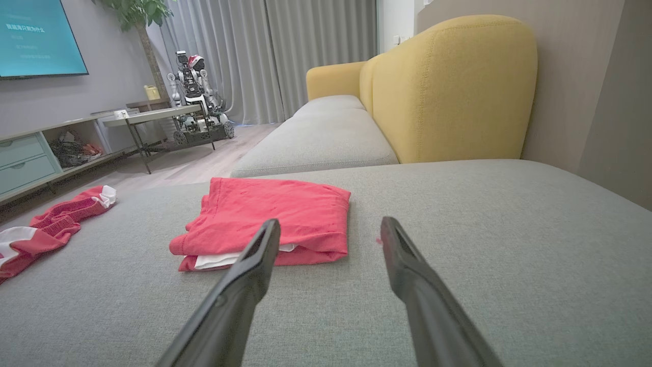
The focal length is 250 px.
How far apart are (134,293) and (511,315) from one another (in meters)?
0.398

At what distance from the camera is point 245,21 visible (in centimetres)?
339.1

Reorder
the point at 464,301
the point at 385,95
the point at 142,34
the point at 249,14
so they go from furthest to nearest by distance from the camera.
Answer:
the point at 249,14, the point at 142,34, the point at 385,95, the point at 464,301

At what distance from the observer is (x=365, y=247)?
0.311 metres

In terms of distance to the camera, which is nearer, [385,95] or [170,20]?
[385,95]

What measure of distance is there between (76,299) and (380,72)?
1315 millimetres

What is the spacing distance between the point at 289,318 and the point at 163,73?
381.5cm

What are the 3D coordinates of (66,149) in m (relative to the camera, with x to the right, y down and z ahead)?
(-2.159, -0.278, 2.015)

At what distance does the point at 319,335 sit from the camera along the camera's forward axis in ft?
0.753

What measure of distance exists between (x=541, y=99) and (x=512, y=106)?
0.066 m

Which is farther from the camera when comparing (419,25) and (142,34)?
(142,34)

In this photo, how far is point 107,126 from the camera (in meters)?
2.008

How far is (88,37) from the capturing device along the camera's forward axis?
2.341 m

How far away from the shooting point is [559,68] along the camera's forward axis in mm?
546

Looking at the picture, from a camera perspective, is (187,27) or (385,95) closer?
(385,95)

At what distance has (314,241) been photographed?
0.283 meters

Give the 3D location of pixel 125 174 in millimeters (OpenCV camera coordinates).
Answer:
(-1718, -67, 2121)

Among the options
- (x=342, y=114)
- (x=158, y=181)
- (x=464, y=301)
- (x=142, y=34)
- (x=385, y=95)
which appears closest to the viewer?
(x=464, y=301)

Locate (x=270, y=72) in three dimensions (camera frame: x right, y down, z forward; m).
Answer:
(-0.801, -1.577, 3.621)

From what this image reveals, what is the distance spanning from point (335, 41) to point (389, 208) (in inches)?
144.34

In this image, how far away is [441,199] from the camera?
395 millimetres

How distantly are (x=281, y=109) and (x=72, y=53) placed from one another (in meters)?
2.324

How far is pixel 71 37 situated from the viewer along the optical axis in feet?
6.949
